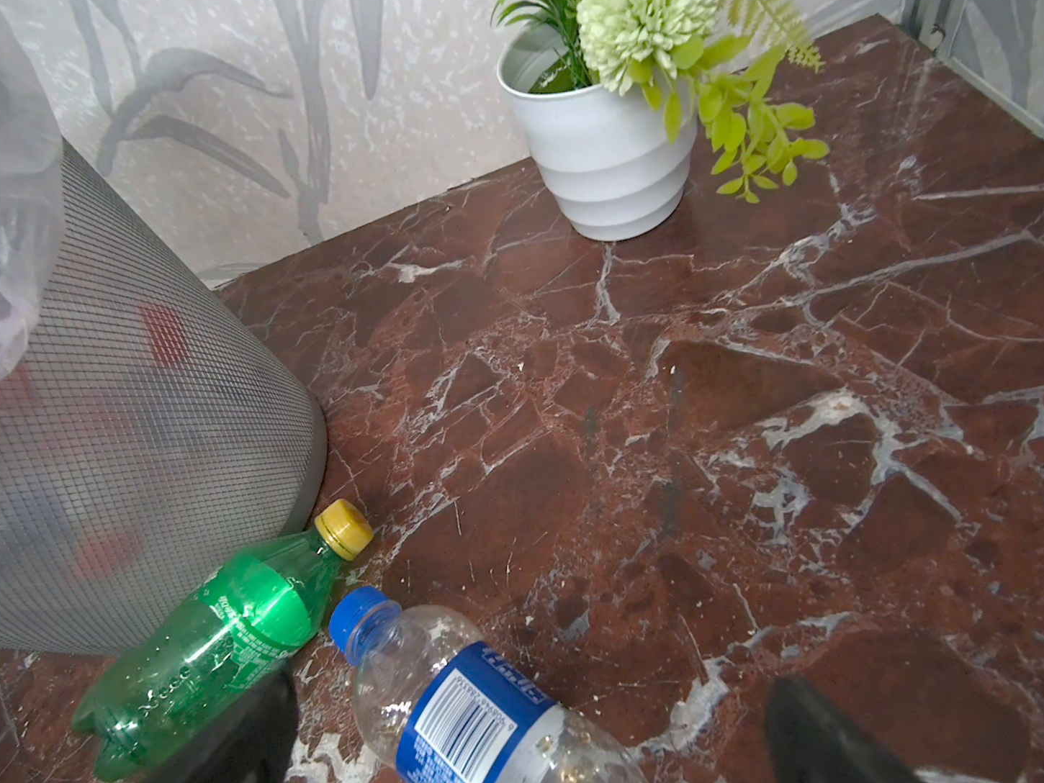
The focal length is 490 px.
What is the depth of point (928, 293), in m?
0.27
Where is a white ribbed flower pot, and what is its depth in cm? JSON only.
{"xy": [611, 165], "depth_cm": 30.4}
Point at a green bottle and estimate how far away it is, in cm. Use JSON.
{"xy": [247, 620], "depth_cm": 24.2}
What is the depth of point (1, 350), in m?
0.17
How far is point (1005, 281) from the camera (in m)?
0.26
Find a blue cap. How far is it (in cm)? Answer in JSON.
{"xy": [362, 602], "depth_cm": 23.6}
